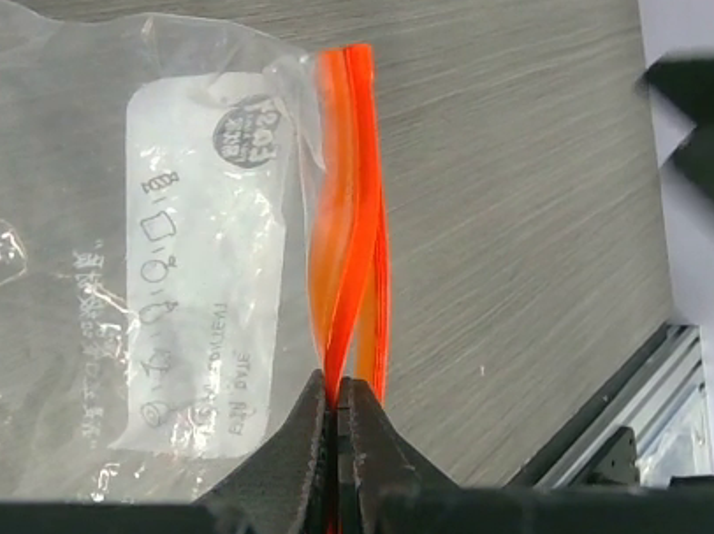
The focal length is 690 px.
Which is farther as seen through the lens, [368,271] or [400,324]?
[400,324]

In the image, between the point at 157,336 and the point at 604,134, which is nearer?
the point at 157,336

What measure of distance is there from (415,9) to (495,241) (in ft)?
0.545

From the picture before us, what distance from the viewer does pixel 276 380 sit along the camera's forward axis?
1.155ft

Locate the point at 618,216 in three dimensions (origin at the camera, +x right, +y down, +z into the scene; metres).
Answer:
(0.242, -0.046, 0.641)

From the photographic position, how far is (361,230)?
14.5cm

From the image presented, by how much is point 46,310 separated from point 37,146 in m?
0.064

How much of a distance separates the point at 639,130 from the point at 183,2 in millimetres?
501

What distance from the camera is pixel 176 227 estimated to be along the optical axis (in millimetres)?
313

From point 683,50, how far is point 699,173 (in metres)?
0.602

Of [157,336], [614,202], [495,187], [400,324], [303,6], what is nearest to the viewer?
[157,336]

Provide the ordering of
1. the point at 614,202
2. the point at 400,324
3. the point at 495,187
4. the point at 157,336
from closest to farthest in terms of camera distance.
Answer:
the point at 157,336 → the point at 400,324 → the point at 495,187 → the point at 614,202

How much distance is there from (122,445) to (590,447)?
1.446ft

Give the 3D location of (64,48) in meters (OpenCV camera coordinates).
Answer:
(-0.118, -0.088, 0.280)

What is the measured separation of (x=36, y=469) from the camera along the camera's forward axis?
10.55 inches

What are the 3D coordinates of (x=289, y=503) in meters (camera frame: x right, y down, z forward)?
(-0.008, 0.027, 0.078)

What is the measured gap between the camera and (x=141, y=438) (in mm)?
299

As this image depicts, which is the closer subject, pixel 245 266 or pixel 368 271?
pixel 368 271

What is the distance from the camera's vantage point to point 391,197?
1.372 feet

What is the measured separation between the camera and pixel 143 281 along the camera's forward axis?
302mm

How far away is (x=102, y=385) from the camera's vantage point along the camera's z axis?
11.35 inches

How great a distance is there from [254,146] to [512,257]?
24.5cm

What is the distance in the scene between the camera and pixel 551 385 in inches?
21.89
